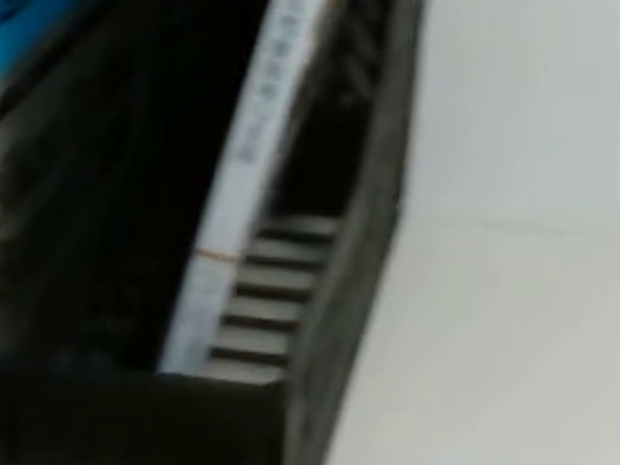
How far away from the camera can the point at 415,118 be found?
0.640 m

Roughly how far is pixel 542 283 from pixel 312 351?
217 mm

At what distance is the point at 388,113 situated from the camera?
21.14 inches

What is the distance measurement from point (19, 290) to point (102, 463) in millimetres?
124

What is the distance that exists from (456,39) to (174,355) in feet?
0.810

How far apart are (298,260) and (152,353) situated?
0.378 feet

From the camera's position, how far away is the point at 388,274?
24.18 inches

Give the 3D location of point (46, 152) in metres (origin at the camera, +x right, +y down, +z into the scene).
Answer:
(-0.102, -0.031, 0.529)

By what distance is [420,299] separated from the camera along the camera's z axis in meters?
0.599

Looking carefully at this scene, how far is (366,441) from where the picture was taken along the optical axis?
1.696 ft

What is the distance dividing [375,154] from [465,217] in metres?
0.163

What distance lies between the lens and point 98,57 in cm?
56.5

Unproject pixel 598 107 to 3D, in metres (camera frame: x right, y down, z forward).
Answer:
(0.129, -0.056, 0.619)

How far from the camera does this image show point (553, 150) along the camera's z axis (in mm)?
633

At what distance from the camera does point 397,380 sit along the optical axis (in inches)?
21.63

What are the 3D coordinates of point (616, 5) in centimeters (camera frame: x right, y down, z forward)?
(13.2, -9.7, 59.7)

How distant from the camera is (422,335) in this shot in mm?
576
